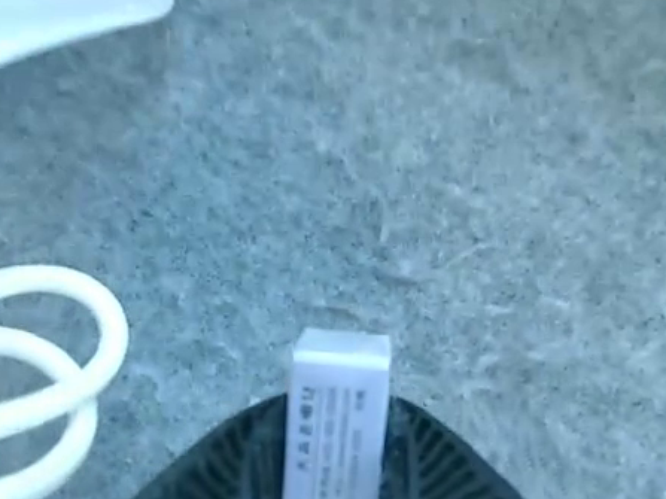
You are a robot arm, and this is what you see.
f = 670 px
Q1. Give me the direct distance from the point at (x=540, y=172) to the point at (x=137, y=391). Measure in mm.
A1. about 128 millimeters

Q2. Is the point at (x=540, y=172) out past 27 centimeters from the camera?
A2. no

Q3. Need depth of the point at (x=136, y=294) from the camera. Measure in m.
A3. about 0.194 meters

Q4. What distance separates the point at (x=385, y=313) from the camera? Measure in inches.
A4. about 7.2 inches

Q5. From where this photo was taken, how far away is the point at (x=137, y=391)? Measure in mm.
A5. about 188 millimeters

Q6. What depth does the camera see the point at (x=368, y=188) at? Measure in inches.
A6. about 7.6 inches

